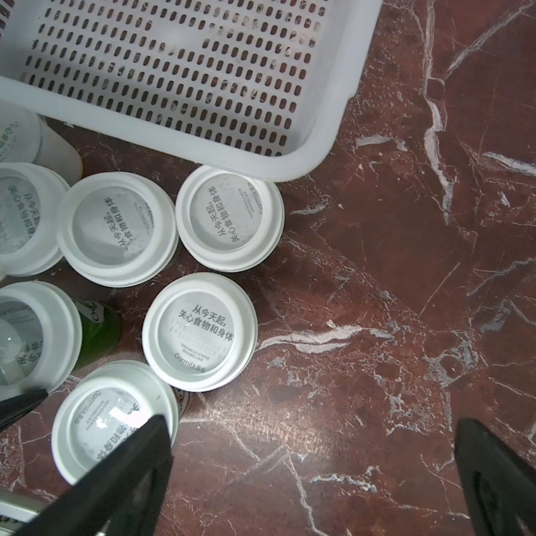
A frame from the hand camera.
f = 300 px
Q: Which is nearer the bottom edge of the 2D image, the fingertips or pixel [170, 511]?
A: pixel [170, 511]
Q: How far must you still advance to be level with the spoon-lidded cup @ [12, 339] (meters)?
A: 0.091 m
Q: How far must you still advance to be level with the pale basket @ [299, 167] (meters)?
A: 0.115 m
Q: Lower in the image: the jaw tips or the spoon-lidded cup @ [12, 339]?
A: the jaw tips
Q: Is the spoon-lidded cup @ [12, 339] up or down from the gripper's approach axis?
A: down
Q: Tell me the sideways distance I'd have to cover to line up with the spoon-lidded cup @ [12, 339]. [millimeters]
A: left by 197 mm
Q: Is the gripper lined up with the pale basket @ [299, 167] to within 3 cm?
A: no
